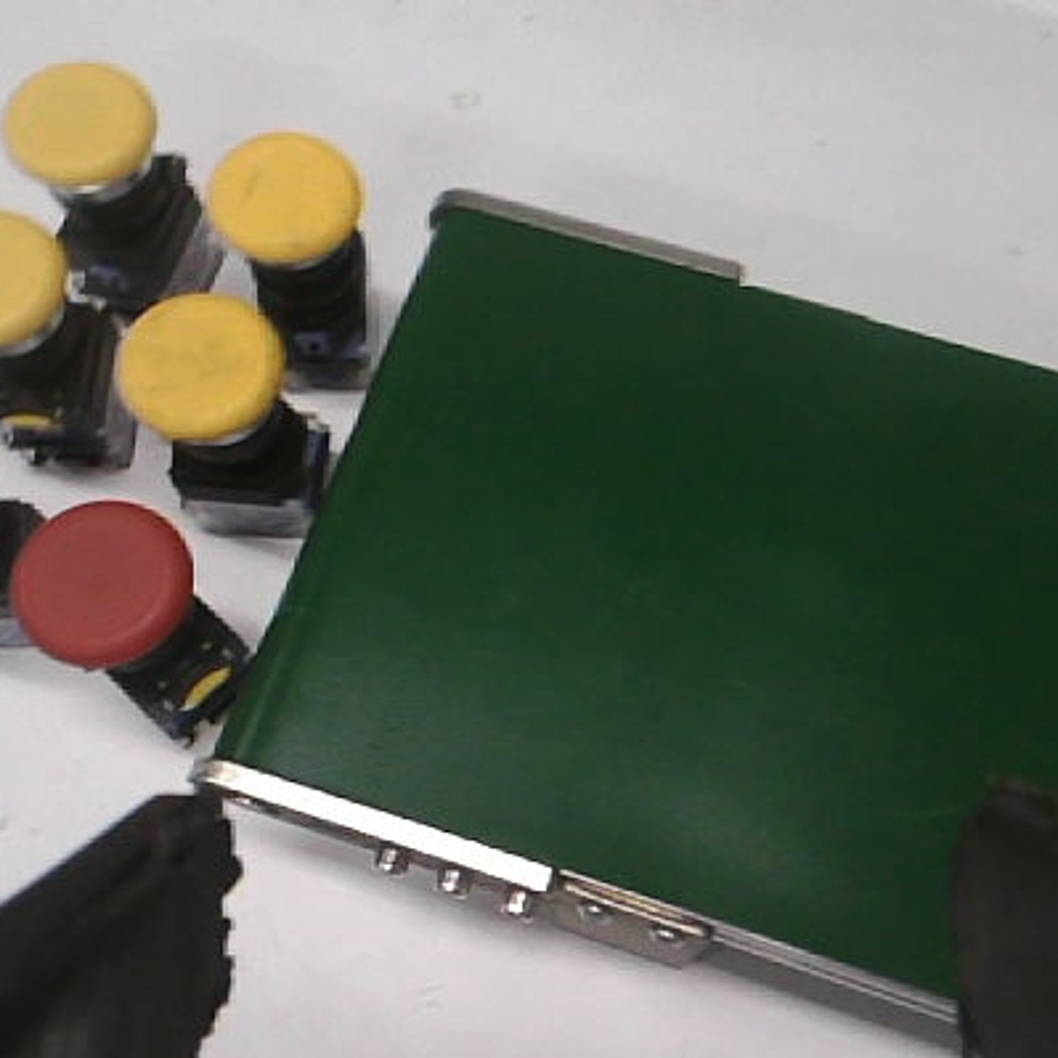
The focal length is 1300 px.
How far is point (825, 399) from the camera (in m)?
0.31
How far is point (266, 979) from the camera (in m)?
0.32
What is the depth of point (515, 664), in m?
0.28
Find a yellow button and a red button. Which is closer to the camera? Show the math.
Yellow button: at (287, 192), depth: about 32.1 cm
Red button: at (104, 576), depth: about 28.0 cm
Compare the depths: 28.0 < 32.1
Closer to the camera: red button
